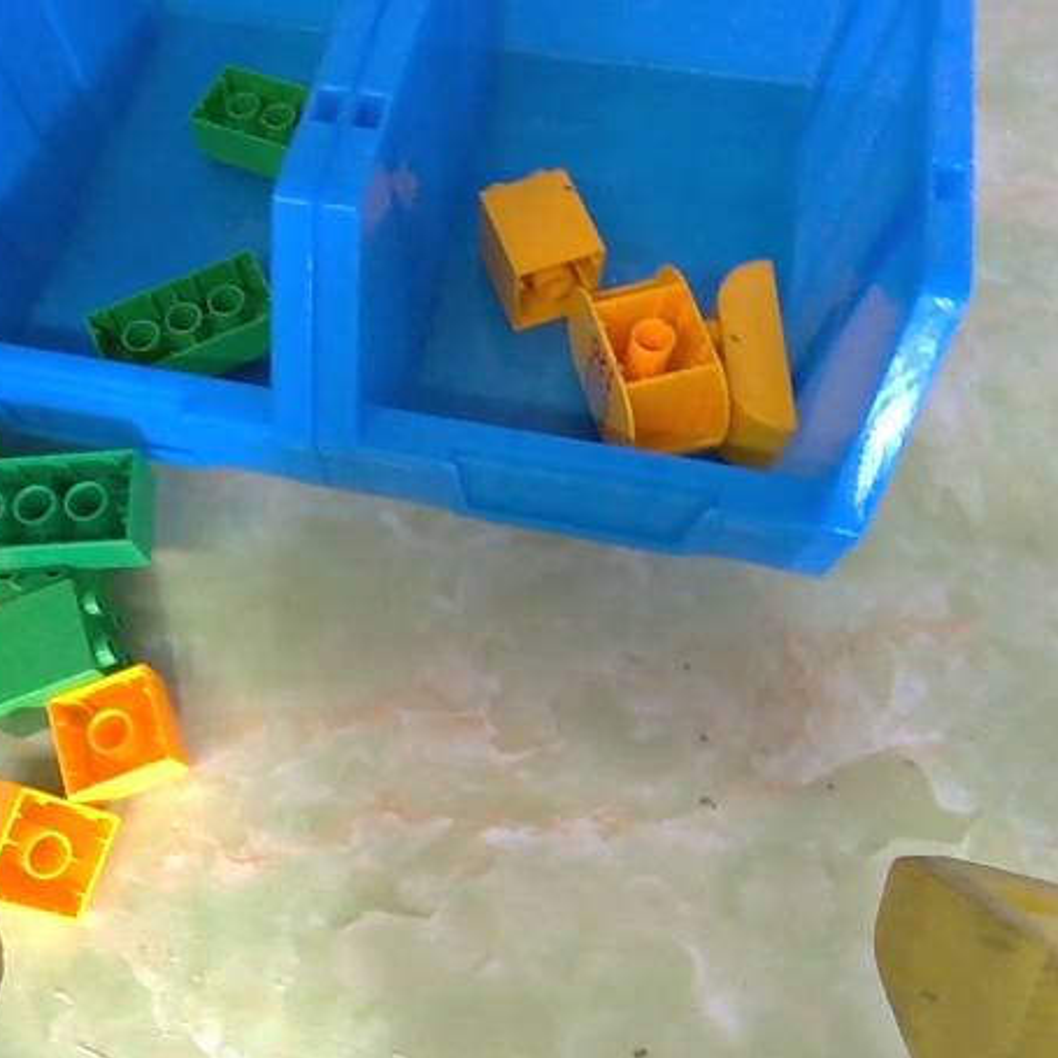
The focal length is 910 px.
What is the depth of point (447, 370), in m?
0.328
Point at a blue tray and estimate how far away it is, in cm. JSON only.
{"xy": [26, 173], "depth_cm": 33.1}
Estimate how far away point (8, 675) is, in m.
0.266
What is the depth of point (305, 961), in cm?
26.1
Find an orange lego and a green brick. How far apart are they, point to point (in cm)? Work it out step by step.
Orange lego: pixel (115, 726), depth ≈ 27.1 cm
Green brick: pixel (56, 510), depth ≈ 27.3 cm
Gap in the image plane ≈ 6.8 cm
Depth gap = 27.3 - 27.1 = 0.2 cm
Total distance = sqrt(gap in the image plane^2 + depth gap^2) = sqrt(6.8^2 + 0.2^2) = 6.8 cm
